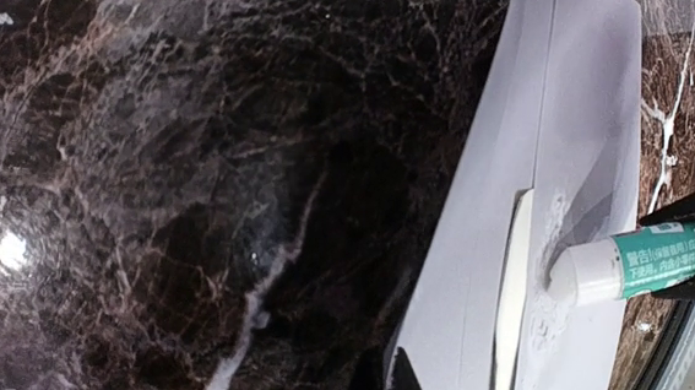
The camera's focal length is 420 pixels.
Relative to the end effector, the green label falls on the right.
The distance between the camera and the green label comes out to 11.3 centimeters.
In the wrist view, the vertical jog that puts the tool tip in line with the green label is 0.6 centimeters up.
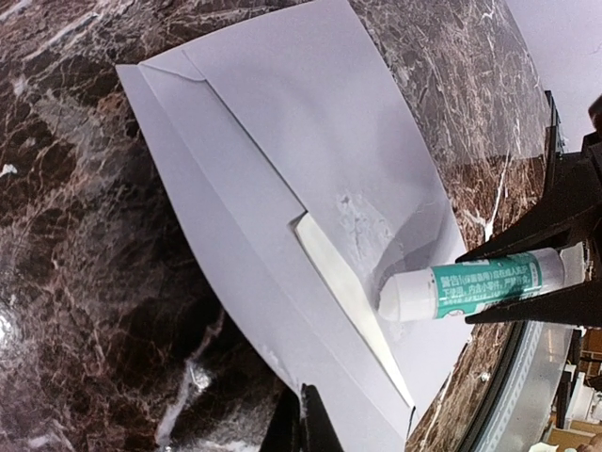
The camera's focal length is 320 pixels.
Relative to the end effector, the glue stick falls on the right.
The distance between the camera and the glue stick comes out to 11.8 centimeters.
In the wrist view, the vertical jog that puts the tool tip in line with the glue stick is 1.6 centimeters up.
